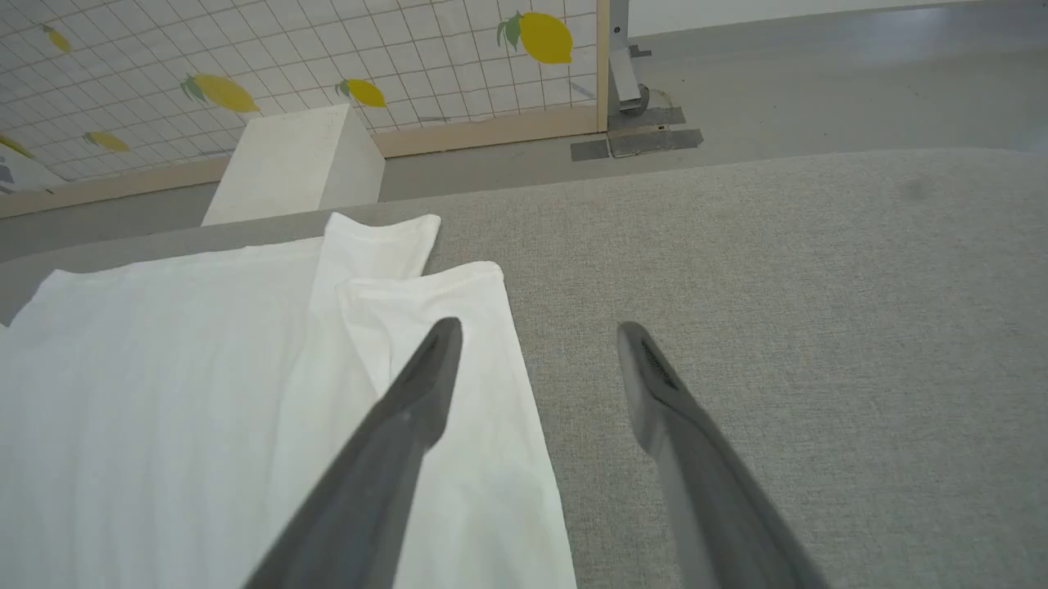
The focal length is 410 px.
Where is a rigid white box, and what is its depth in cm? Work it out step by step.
Location: (295, 159)
Edge pixels: (225, 171), (378, 150)
Apparent size = √((378 − 225)² + (171 − 150)²) = 154 px
Actual size ≈ 27.2 cm
Depth = focal length × actual size ÷ apparent size = 410 × 27.2 ÷ 154 = 72.4 cm
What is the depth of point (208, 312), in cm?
28.4
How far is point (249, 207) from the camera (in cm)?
66.1
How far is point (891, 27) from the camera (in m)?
0.801
